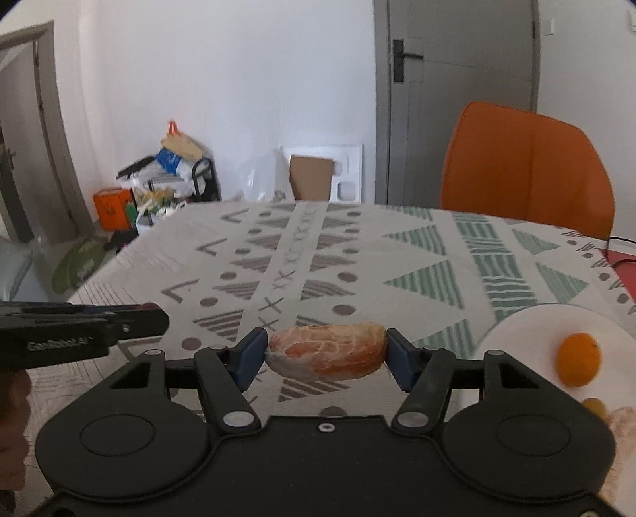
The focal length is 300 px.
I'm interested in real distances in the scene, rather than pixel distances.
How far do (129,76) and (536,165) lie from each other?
229.9cm

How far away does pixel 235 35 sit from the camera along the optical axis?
1232 mm

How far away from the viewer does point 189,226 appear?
1.334 ft

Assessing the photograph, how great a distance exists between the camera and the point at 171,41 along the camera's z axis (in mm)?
1261

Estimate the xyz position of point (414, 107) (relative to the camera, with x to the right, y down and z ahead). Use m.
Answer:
(0.442, -0.783, 1.312)

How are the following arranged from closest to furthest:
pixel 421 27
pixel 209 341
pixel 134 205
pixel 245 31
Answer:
pixel 209 341
pixel 421 27
pixel 245 31
pixel 134 205

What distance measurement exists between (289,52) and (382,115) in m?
0.610

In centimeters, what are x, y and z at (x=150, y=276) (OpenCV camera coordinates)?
(-20.9, 1.7, 30.9)

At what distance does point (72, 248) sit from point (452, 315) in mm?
2830

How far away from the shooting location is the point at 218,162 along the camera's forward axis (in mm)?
1706

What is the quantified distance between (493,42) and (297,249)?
1.541m

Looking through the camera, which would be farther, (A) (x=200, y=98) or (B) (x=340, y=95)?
(A) (x=200, y=98)

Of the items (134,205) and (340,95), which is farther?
(134,205)

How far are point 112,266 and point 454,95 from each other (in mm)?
1546

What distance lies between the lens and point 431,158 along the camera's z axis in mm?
1439

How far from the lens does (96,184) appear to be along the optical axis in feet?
6.320

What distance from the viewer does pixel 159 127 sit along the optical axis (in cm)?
160.7

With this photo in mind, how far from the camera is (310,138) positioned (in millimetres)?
1534

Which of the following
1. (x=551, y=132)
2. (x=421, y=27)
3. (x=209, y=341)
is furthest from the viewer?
(x=421, y=27)

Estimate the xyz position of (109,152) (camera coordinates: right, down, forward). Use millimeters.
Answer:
(-1724, -874, 1764)

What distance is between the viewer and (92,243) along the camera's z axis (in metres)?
1.888

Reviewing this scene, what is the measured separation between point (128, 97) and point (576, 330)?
2400 mm

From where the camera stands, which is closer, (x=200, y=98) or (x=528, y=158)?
(x=528, y=158)
